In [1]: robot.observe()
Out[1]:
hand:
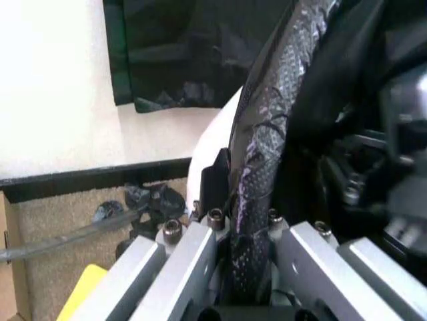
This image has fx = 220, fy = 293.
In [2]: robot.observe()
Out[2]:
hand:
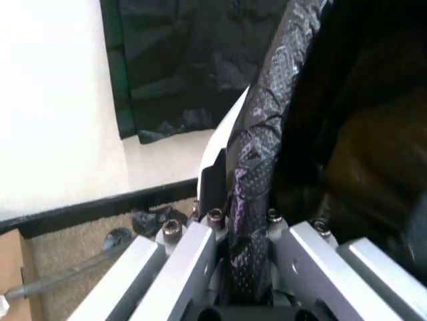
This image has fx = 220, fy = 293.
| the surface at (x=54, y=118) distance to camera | 357 mm. |
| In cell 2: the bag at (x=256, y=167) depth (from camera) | 81 mm. |
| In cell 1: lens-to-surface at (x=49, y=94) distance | 349 mm. |
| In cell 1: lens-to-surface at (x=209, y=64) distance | 368 mm. |
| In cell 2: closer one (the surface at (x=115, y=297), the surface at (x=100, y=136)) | The surface at (x=115, y=297). |
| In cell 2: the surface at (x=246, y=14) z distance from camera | 338 mm. |
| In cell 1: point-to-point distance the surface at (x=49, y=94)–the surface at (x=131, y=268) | 384 mm. |
